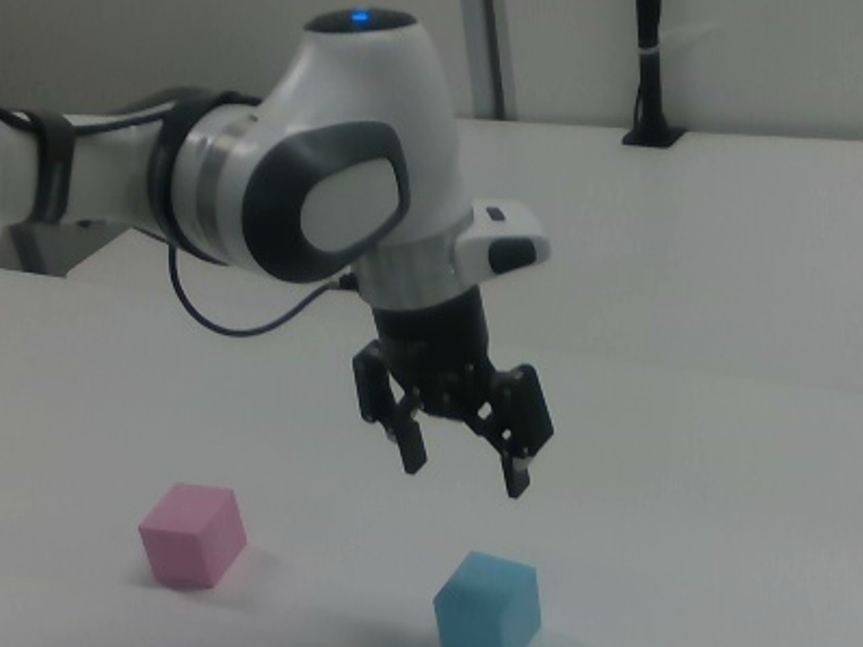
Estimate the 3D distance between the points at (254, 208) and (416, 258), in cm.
13.0
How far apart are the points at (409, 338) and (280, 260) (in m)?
0.14
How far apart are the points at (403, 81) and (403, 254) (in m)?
0.11
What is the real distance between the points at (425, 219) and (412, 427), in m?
0.21
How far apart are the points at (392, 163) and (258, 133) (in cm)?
7.9
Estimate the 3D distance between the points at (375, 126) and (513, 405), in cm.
21.8
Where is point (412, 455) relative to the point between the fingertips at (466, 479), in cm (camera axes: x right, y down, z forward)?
-4.0, -1.7, 1.2
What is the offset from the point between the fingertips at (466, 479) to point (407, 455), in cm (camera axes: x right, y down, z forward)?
-4.3, -1.7, 0.7
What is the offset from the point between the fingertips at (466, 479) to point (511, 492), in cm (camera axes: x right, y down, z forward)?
3.2, 0.7, -3.6
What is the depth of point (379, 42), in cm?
75.5
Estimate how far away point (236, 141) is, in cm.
74.3
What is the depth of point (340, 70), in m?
0.75
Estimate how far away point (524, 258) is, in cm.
85.3
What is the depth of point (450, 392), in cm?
90.0
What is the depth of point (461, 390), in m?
0.90
